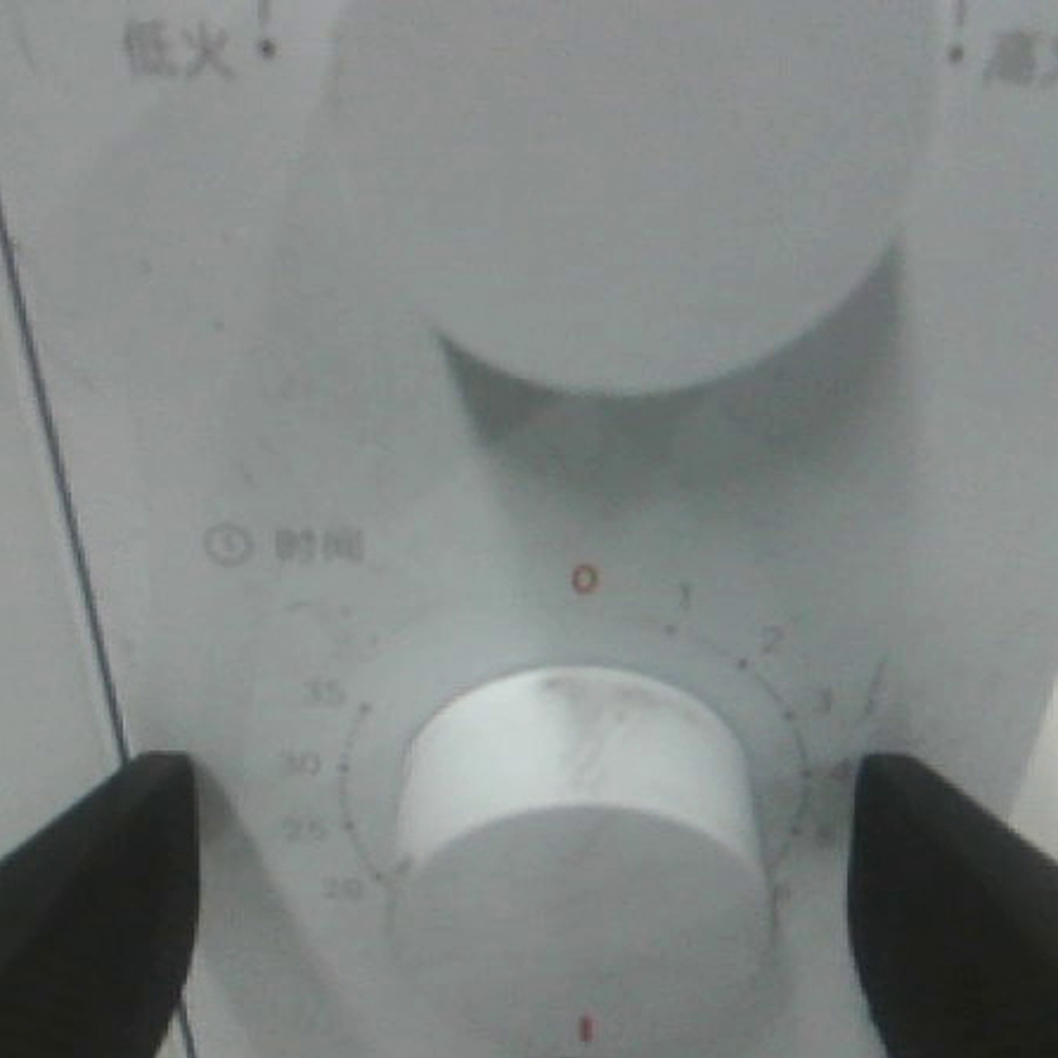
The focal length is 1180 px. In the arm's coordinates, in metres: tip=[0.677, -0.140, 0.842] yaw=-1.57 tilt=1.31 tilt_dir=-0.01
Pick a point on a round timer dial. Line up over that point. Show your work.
Round timer dial: at (576, 817)
Where the gripper would land: (530, 828)
Error right in the image ≈ 0.003 m
Error up in the image ≈ -0.010 m
Image right, in the arm's axes = (cos(yaw), sin(yaw)) = (cos(-1.57), sin(-1.57)) = (0.001, -1.000)
Image up, in the arm's axes = (-sin(yaw), cos(yaw)) = (1.000, 0.001)
Move = error right × image right + error up × image up = 0.003 × (0.001, -1.000) + (-0.010) × (1.000, 0.001) = (-0.010, -0.003) m
Target = tip + move = (0.677, -0.140) + (-0.010, -0.003) = (0.667, -0.143) m
Length of the move = √((-0.010)² + (-0.003)²) = 0.010 m
Lined up already (within 0.02 m)? 0.010 < 0.02, so yes
